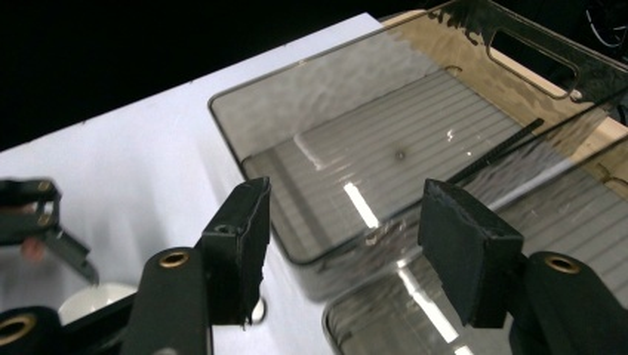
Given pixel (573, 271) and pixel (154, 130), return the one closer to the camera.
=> pixel (573, 271)
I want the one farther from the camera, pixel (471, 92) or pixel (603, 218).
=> pixel (471, 92)
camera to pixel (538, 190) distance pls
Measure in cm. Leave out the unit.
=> 17.1
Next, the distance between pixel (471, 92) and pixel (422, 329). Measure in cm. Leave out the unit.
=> 23.5
